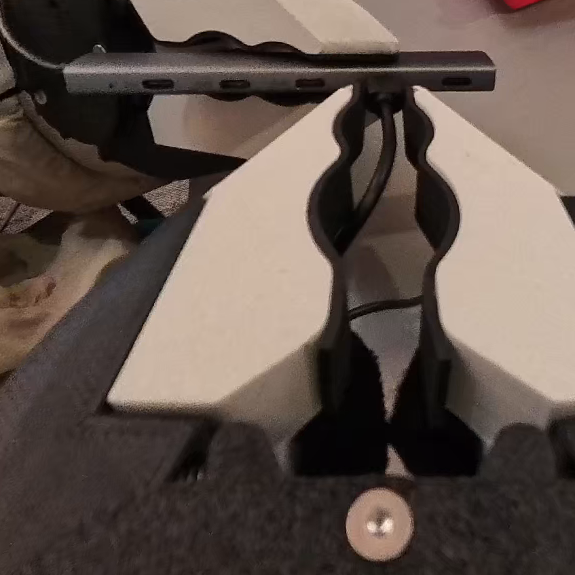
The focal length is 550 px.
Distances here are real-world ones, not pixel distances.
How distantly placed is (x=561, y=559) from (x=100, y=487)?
0.149ft

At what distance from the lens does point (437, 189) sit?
96 millimetres

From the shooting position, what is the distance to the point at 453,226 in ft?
0.285

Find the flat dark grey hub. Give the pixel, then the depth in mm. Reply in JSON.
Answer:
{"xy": [277, 74], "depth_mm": 146}

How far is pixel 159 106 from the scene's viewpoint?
19.1cm

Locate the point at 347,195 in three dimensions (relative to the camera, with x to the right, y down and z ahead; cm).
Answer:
(1.2, -1.8, 10.7)

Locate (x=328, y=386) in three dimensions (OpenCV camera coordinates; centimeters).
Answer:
(0.6, 1.2, 8.0)

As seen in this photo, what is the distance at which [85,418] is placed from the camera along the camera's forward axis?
7.3 centimetres

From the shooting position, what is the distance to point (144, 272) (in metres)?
0.088

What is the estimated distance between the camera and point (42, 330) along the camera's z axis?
0.327m

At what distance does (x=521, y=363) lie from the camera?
0.068 meters

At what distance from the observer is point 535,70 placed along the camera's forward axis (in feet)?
0.822
